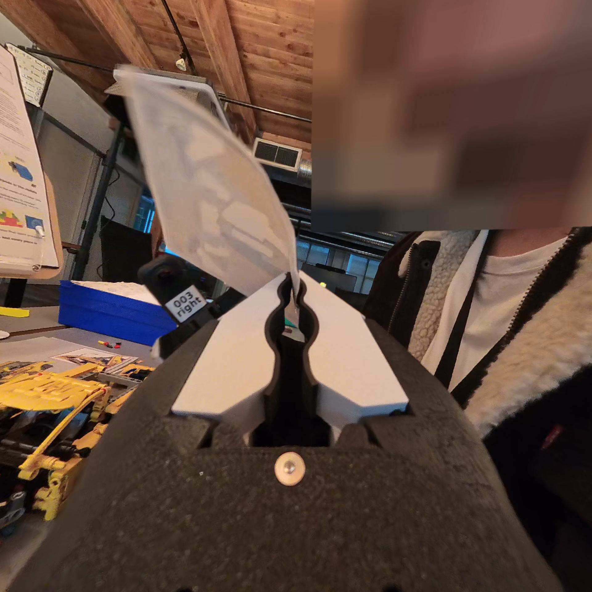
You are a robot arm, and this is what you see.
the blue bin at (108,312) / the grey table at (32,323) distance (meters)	0.147
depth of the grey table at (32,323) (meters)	0.544
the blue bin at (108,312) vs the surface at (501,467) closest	surface at (501,467)
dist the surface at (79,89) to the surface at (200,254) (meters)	5.656
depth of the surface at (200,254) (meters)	0.130
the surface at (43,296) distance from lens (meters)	3.125
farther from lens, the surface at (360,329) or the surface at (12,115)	surface at (12,115)
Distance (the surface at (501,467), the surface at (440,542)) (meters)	0.157
